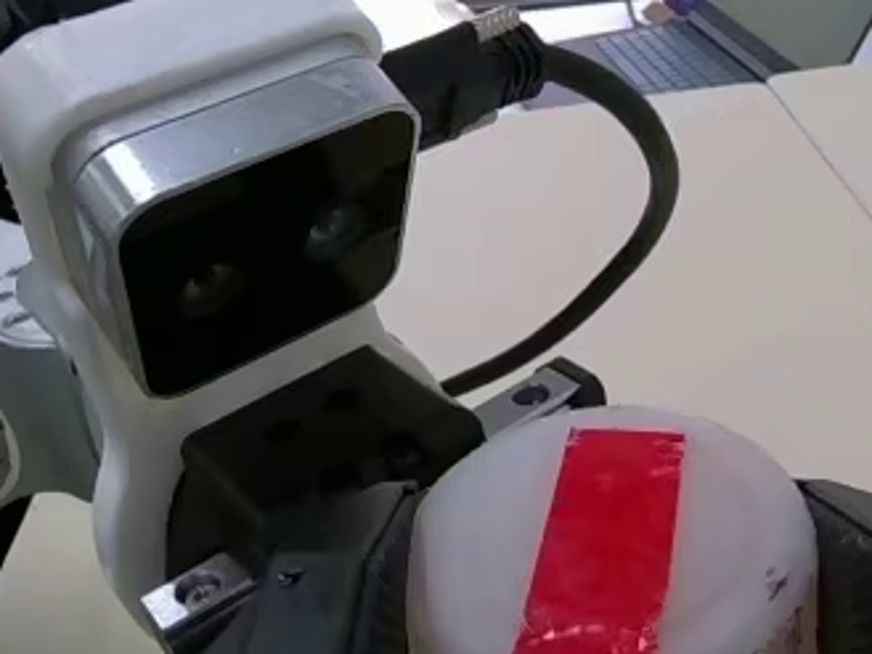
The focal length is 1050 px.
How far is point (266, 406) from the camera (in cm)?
15.8
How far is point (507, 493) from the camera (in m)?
0.100
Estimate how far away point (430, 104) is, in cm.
15.4
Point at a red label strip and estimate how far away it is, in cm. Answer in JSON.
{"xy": [584, 652], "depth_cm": 8.4}
